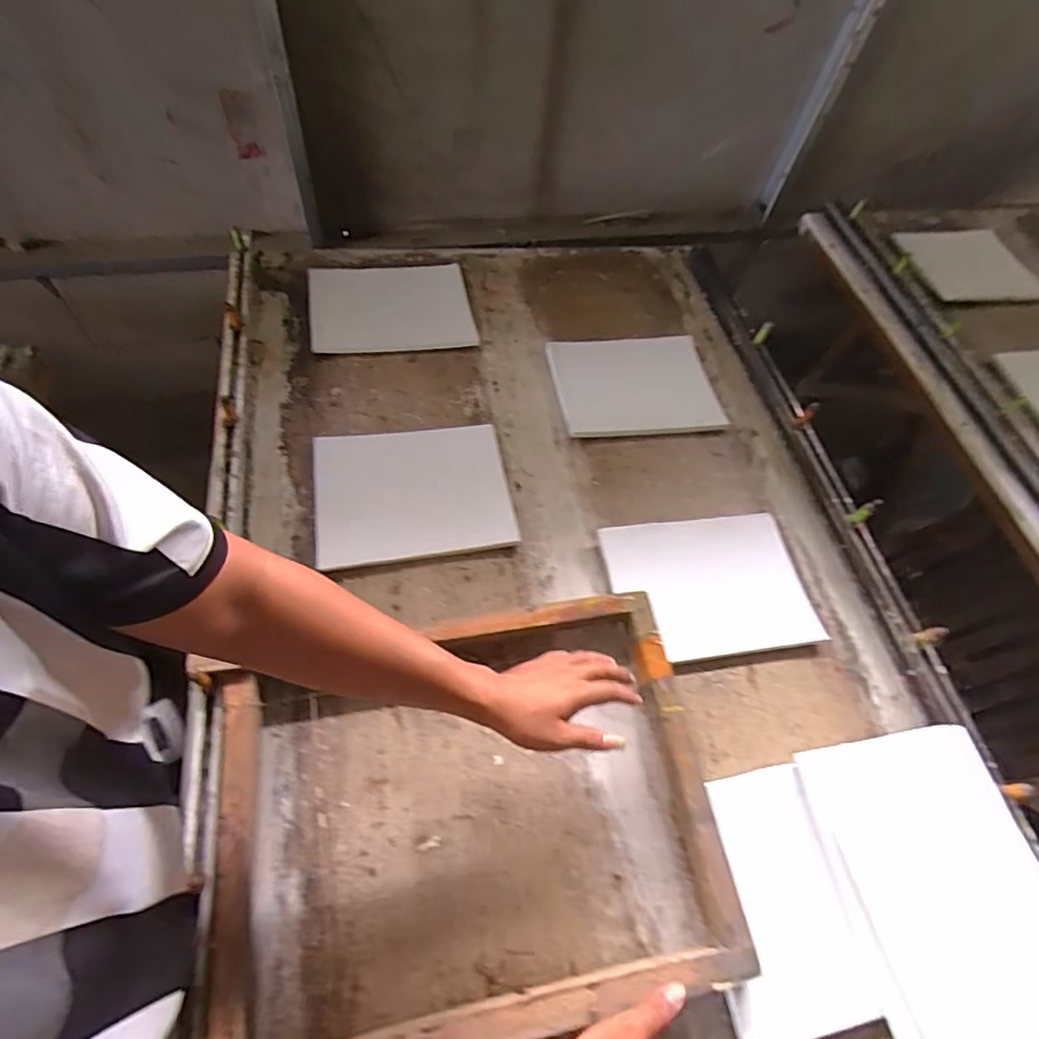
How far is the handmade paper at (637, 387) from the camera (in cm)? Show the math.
Edge pixels: (555, 391), (711, 384)
True size: about 27.1 cm
Apparent size = sqrt((711 - 555)^2 + (391 - 384)^2) = 156 px
Focal length: about 560 px
Distance = focal length * true size / apparent size = 560 * 27.1 / 156 = 97.3 cm
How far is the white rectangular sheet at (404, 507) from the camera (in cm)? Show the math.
Edge pixels: (313, 506), (509, 491)
True size: about 28.4 cm
Apparent size = sqrt((509 - 313)^2 + (506 - 491)^2) = 197 px
Distance = focal length * true size / apparent size = 560 * 28.4 / 197 = 80.7 cm
